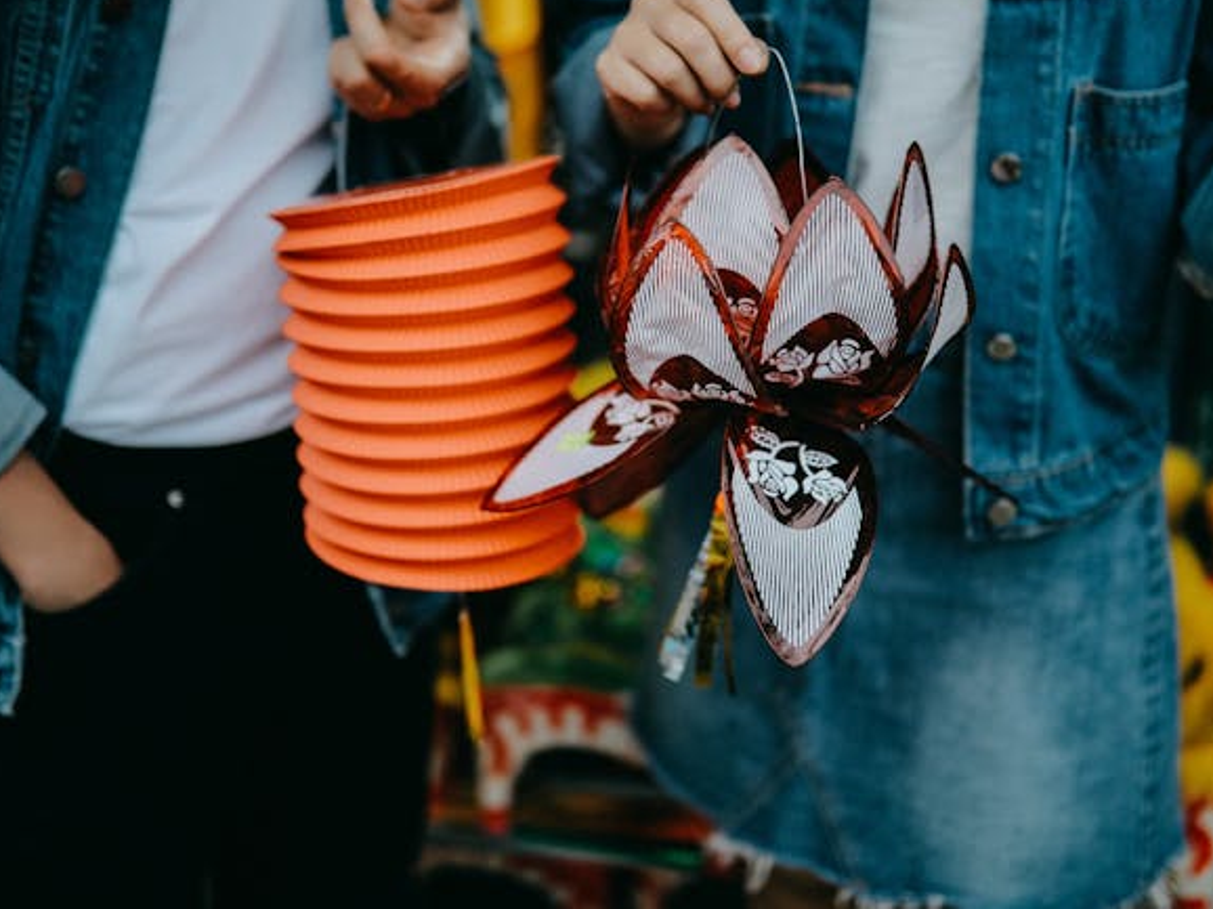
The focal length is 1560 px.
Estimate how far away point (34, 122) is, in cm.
91.5
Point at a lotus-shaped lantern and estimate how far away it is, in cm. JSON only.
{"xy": [758, 368], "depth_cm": 73.6}
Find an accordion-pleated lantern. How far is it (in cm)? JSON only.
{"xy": [431, 372], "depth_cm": 82.3}
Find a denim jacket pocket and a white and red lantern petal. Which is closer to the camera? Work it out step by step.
Denim jacket pocket: pixel (1119, 213), depth: about 91.5 cm
White and red lantern petal: pixel (798, 525), depth: about 73.7 cm
Comparison: 73.7 < 91.5
Closer to the camera: white and red lantern petal
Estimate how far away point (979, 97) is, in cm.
90.2
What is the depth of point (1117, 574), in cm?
96.4
